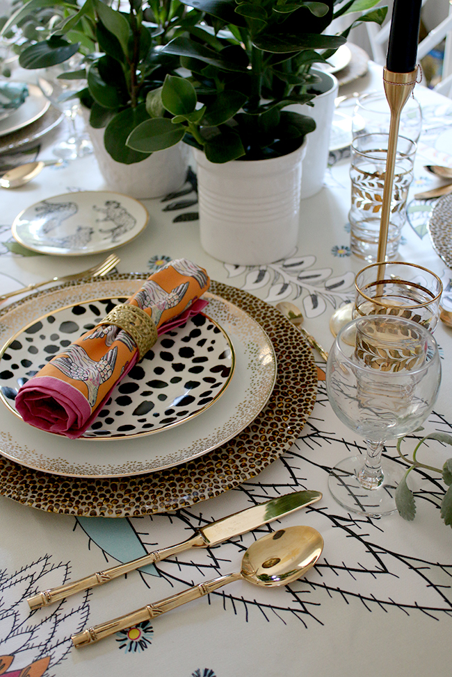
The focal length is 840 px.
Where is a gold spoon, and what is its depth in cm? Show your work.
Location: (254, 568)
Opposite edges: (73, 643), (321, 539)
Apparent span = √((321 - 73)² + (643 - 539)²) = 269 px
Real span ≈ 19.1 cm
Distance from the camera = focal length · real span / apparent span = 840 · 19.1 / 269 = 59.6 cm
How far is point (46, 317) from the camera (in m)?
0.772
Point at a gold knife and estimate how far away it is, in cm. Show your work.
Location: (196, 541)
Opposite edges: (29, 605), (319, 493)
Apparent span = √((319 - 29)² + (605 - 493)²) = 311 px
Real span ≈ 23.1 cm
Distance from the camera = focal length · real span / apparent span = 840 · 23.1 / 311 = 62.4 cm
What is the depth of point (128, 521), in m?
0.638
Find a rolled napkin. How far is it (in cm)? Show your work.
Location: (110, 350)
Opposite edges: (30, 424), (203, 269)
Apparent span = √((203 - 30)² + (424 - 269)²) = 232 px
Real span ≈ 19.3 cm
Distance from the camera = focal length · real span / apparent span = 840 · 19.3 / 232 = 69.9 cm
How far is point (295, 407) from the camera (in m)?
0.701
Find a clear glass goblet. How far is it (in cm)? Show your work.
Location: (379, 402)
Opposite edges: (362, 513), (393, 316)
Apparent span = √((393 - 362)² + (513 - 316)²) = 199 px
Real span ≈ 14.5 cm
Distance from the camera = focal length · real span / apparent span = 840 · 14.5 / 199 = 61.2 cm
